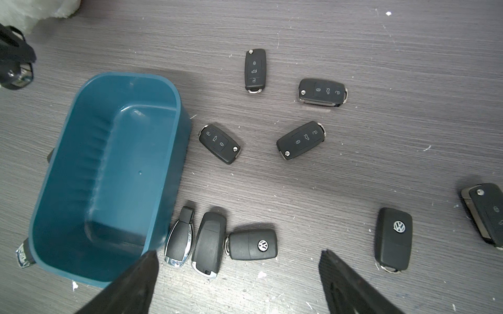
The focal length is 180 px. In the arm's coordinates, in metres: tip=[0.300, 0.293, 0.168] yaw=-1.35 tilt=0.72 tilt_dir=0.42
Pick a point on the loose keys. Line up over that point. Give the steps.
Loose keys: at (252, 245)
Spot straight below the gripper: (264, 226)
Offset right in the picture ≈ -0.015 m
Offset up in the picture ≈ -0.021 m
Picture right, in the arm's axes = (cos(yaw), sin(yaw)) = (cos(-1.35), sin(-1.35)) = (0.219, -0.976)
Picture up, in the arm's axes = (-sin(yaw), cos(yaw)) = (0.976, 0.219)
Move = offset right × picture right + offset up × picture up = -0.015 × (0.219, -0.976) + (-0.021) × (0.976, 0.219) = (-0.024, 0.010) m
New position = tip + move = (0.300, 0.293) + (-0.024, 0.010) = (0.276, 0.303) m
Distance to move = √((-0.024)² + 0.010²) = 0.026 m
Lined up to begin with (within 0.02 m)? 0.026 ≥ 0.02, so no
